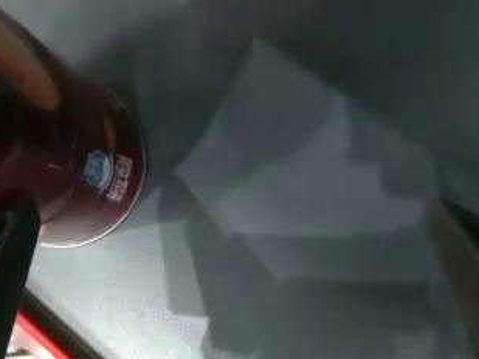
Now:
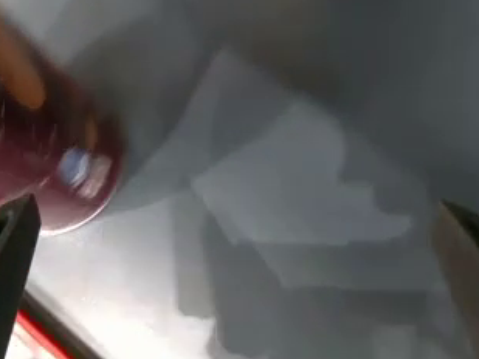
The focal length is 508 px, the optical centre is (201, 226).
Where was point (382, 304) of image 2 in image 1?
[391, 291]
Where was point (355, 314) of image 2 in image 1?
[362, 302]
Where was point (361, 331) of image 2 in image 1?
[368, 321]
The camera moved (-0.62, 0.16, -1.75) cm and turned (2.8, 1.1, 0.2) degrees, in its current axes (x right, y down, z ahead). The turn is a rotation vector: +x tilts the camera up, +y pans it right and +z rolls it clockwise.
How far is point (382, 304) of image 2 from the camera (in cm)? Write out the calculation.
Match in image 1: (391, 291)
Lens distortion: small
With the camera's turn undone = (391, 291) rotated by (-2.8, -1.1, -0.2) degrees = (382, 315)
Disparity in y = 315 - 304 = 11 px
Pixels from centre = 315 - 226 = 89 px
Depth = (focal length · move down - pixels from centre · move ahead) / disparity = (508 · 0.16 - 89 · (-1.75)) / 11 = (81.28 - (-155.75)) / 11 = 237.03 / 11 = 21.5 cm
